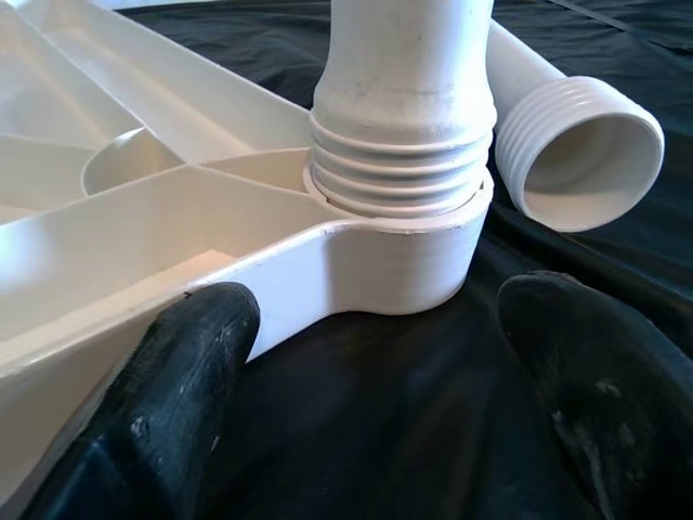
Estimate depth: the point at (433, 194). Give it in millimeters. ~111 millimeters
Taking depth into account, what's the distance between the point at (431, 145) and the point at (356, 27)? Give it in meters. ~0.032 meters
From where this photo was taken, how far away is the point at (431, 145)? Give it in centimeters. ~10.4 centimeters
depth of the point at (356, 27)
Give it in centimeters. ~9.8 centimeters
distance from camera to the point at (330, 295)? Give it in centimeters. ~13.1 centimeters
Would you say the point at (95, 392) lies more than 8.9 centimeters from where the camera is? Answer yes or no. no
